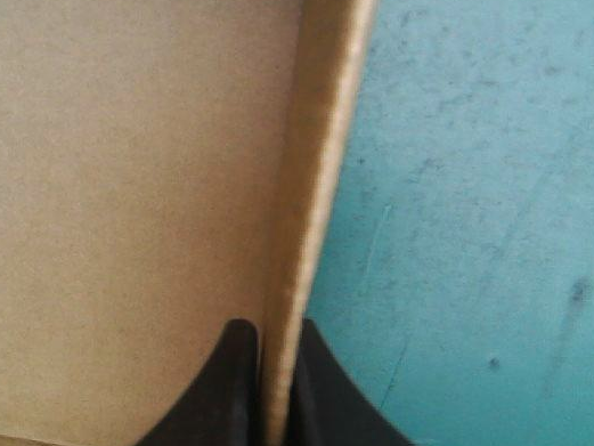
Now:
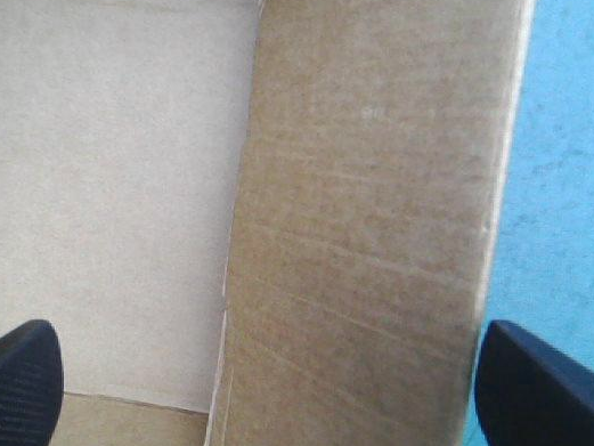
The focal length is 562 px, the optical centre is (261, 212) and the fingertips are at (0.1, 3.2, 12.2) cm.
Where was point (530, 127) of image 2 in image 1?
[435, 54]
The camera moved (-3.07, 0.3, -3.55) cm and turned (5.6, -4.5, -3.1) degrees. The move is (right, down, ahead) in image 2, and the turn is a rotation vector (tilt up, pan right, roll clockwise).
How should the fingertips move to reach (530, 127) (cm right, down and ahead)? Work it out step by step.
In image 1: (435, 54)
Lens distortion: small
Without the rotation = (435, 54) rotated by (-5.6, 4.5, 3.1) degrees = (487, 119)
Disparity in x = 487 - 530 = -43 px
Pixels from centre = 487 - 261 = 226 px
Depth = (focal length × move right - pixels from centre × move ahead) / disparity = (562 × (-3.07) - 226 × (-3.55)) / (-43) = (-1725.34 - (-802.3)) / (-43) = -923.04 / (-43) = 21.5 cm
Right of the camera ≈ 10.2 cm
Down from the camera ≈ -3.2 cm
From the fingertips = (right, down, depth) - fingertips = (10.2, -3.2, 21.5) - (0.1, 3.2, 12.2) = (10.1, -6.4, 9.3) cm
Between the fingers? no
